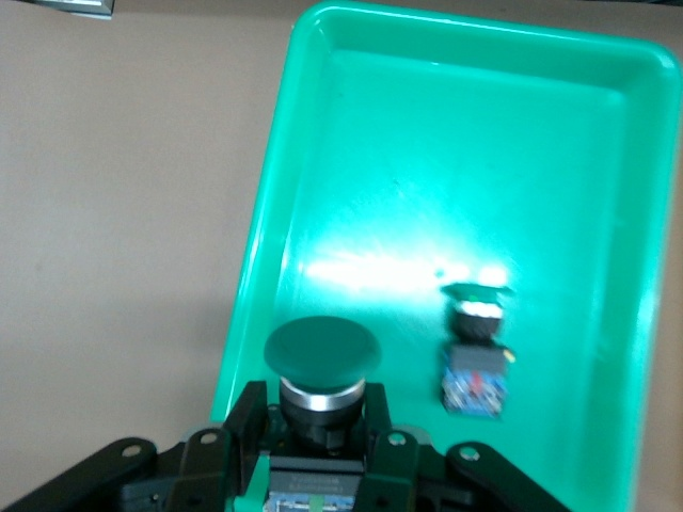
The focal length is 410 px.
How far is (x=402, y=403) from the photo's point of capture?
0.900ft

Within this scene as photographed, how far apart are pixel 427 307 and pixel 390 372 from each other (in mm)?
50

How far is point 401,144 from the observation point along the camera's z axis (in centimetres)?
28.7

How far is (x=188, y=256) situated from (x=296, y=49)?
15.8cm

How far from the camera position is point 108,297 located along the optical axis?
0.290 m

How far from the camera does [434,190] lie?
0.931ft

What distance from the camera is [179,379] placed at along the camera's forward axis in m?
0.282

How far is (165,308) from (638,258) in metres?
0.311

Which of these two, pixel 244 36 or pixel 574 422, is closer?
pixel 574 422

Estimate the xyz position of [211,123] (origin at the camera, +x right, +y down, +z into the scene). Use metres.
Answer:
(-0.096, -0.097, 0.297)

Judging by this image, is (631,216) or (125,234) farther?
(125,234)

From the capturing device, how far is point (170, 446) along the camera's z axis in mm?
278

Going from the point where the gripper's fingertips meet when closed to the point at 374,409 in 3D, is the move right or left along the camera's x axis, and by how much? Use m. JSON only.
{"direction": "right", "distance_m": 0.021}

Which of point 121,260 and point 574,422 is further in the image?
point 121,260

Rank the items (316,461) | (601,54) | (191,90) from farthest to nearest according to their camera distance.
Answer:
(191,90) → (601,54) → (316,461)

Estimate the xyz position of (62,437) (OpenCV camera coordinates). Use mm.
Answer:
(-195, 125, 283)

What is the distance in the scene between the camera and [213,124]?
297 mm

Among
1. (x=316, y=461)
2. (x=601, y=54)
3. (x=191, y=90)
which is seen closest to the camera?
(x=316, y=461)

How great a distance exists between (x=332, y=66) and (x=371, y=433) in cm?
25.6

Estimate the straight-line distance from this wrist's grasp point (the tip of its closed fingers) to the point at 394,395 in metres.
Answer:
0.124

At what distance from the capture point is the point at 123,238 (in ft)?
0.962

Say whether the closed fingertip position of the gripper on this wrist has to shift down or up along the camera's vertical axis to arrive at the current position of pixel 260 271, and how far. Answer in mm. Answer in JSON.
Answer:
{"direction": "up", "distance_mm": 51}

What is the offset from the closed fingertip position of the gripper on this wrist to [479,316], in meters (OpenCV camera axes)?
(0.093, -0.024, 0.086)

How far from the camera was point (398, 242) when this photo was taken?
282 millimetres

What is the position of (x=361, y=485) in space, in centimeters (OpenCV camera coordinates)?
(0.4, 5.1, 9.1)

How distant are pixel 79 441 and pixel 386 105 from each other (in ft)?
1.039

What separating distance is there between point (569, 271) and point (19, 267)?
38.5 cm
